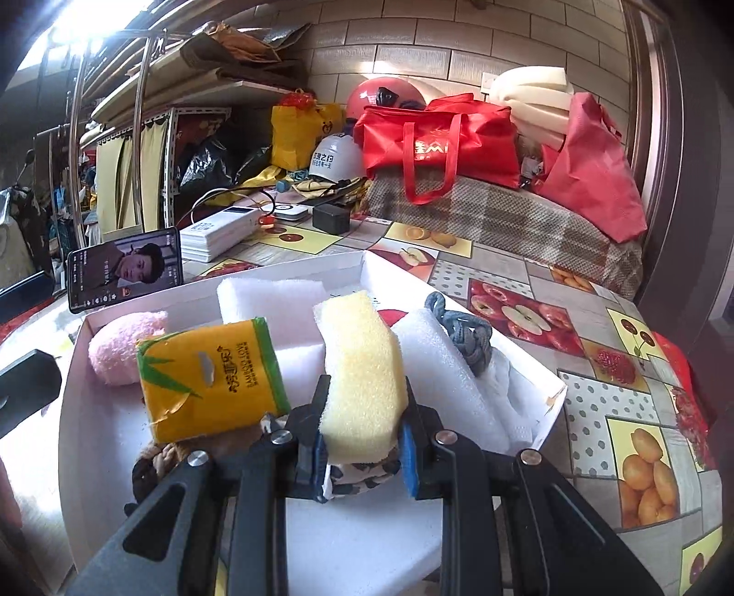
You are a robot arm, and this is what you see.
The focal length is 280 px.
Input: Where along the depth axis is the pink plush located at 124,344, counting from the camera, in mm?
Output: 142 millimeters.
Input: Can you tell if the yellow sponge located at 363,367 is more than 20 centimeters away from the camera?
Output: No.
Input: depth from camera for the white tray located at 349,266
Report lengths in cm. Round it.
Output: 31 centimeters.
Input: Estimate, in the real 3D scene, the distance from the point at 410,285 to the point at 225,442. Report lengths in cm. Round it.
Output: 20 centimeters.
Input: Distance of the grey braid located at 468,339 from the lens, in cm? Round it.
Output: 17 centimeters.
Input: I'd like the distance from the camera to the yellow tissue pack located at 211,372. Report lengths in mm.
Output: 117 millimeters.
